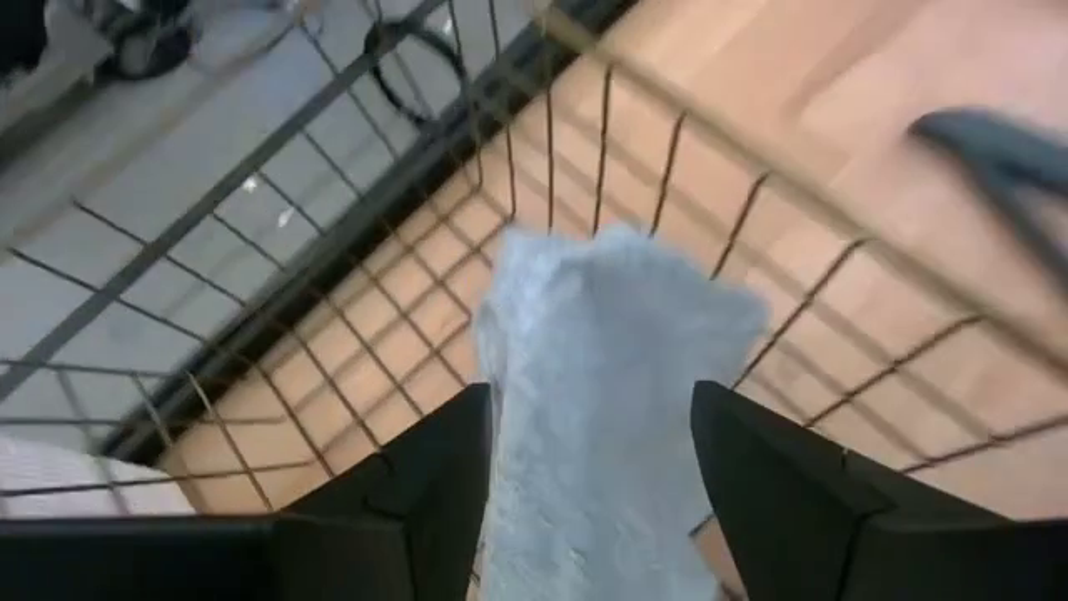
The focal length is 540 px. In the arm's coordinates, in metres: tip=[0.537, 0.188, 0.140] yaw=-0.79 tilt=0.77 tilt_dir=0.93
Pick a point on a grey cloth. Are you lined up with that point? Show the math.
Grey cloth: at (594, 384)
Where the gripper would land if it went straight down: (601, 447)
Gap right in the image ≈ 0.000 m
Gap up in the image ≈ 0.017 m
Image right, in the arm's axes = (cos(yaw), sin(yaw)) = (cos(-0.79), sin(-0.79)) = (0.704, -0.710)
Image up, in the arm's axes = (-sin(yaw), cos(yaw)) = (0.710, 0.704)
Move = gap right × image right + gap up × image up = 0.000 × (0.704, -0.710) + 0.017 × (0.710, 0.704) = (0.012, 0.012) m
New position = tip + move = (0.537, 0.188) + (0.012, 0.012) = (0.549, 0.200) m
Distance to move = √(0.012² + 0.012²) = 0.017 m
Lined up (within 0.02 m)? 0.017 < 0.02, so yes
